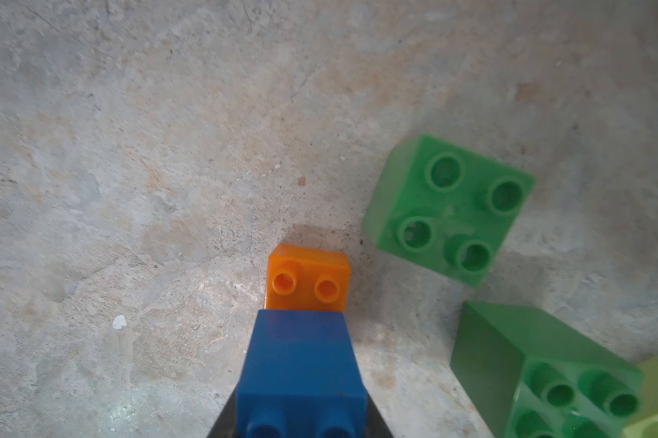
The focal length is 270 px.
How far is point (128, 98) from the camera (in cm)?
11.7
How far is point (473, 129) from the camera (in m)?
0.103
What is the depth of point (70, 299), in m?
0.141
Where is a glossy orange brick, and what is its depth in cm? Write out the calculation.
Position in the image: (308, 281)
Opposite edges: (267, 275), (348, 282)
Size in the image = √((348 − 267)² + (282 − 275)²) = 81 px
True size ≈ 3.1 cm
Distance from the camera = focal length × true size / size in the image = 270 × 3.1 / 81 = 10.3 cm
